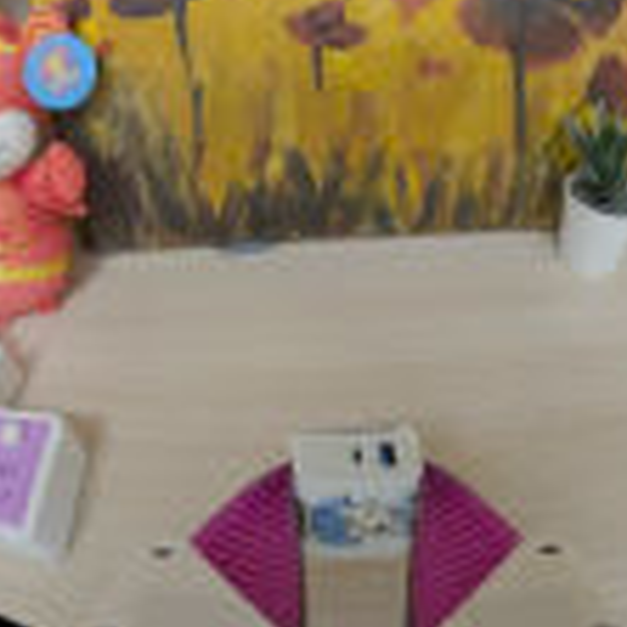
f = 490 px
Input: How far back from the lens is pixel (307, 64)? [inches] No need to be exact.
Output: 11 inches or so.
Input: Relative to the camera, is pixel (262, 437) nearer than pixel (70, 290)? (yes/no)
Output: Yes.
Input: Compute the depth of pixel (533, 336) in camera coordinates. [inches] No need to be exact.
Output: It's 11 inches away.
Input: How far would I have to move to get from pixel (217, 573) to pixel (533, 336) in a straight line? [inches] No need to be exact.
Output: It comes to 10 inches.
Input: What is the depth value of pixel (76, 48)? [inches] No need to be exact.
Output: The depth is 10 inches.
Input: In this picture, how far from the camera is pixel (217, 573)? [inches] No need to be exact.
Output: Roughly 4 inches from the viewpoint.
Input: What's the z-distance of pixel (511, 160) from the camera? [inches] No need to be exact.
Output: Pixel (511, 160) sits about 12 inches away.
